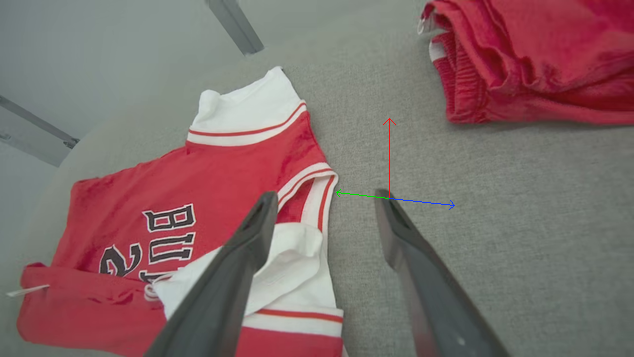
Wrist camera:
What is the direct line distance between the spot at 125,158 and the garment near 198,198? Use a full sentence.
A straight line from the spot at 125,158 to the garment near 198,198 would be 0.235 m long.
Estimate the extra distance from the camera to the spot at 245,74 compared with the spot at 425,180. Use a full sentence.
Relative to the spot at 425,180, the spot at 245,74 is further back by 0.192 m.
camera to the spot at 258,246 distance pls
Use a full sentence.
The camera sees the spot at 258,246 at a depth of 0.083 m.
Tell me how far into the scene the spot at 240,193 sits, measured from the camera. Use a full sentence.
In this image, the depth of the spot at 240,193 is roughly 0.234 m.
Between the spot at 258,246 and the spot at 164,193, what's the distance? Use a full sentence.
A straight line from the spot at 258,246 to the spot at 164,193 would be 0.246 m long.
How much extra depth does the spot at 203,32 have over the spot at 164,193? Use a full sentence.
Measured from the camera, the spot at 203,32 sits behind the spot at 164,193 by 0.402 m.
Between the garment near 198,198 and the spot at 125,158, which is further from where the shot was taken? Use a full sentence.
Ranking the spot at 125,158 and the garment near 198,198 by depth, the farther comes out as the spot at 125,158.
